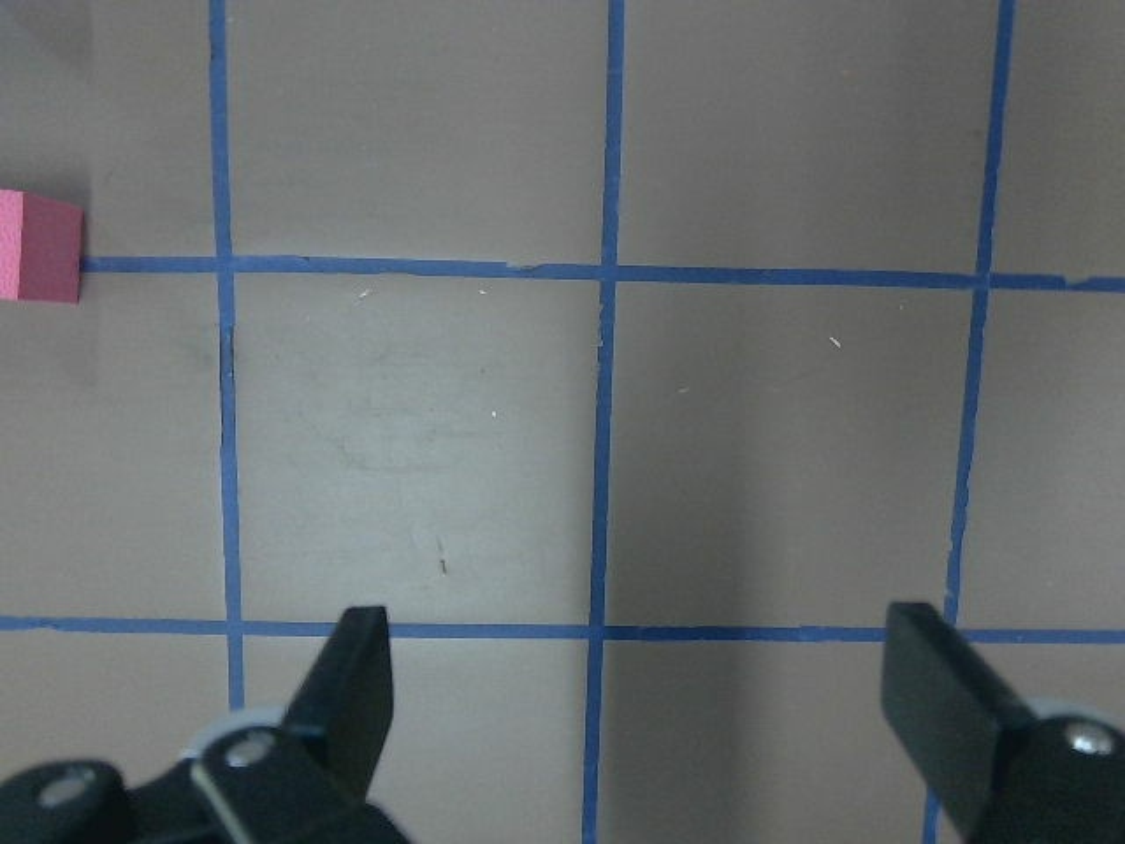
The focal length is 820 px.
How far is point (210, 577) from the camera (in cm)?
53.8
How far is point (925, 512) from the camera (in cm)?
54.6
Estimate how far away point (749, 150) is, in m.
0.511
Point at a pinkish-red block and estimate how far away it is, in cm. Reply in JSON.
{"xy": [41, 229], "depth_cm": 46.5}
